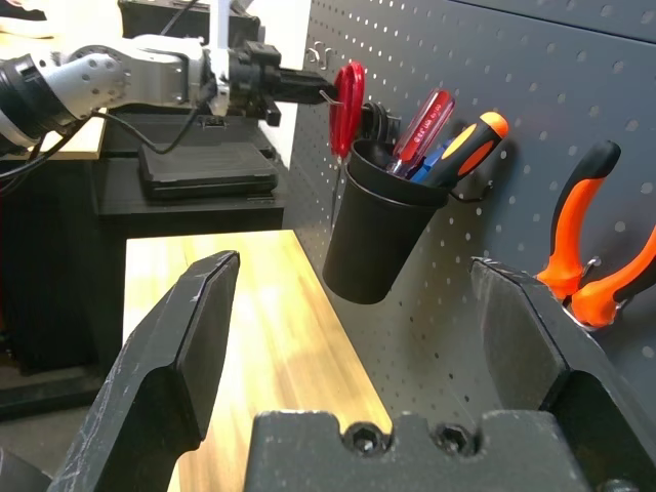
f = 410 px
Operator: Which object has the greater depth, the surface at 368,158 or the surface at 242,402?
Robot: The surface at 242,402.
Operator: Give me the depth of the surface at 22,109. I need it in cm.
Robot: About 31.8 cm.
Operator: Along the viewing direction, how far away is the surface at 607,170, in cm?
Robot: About 19.3 cm.
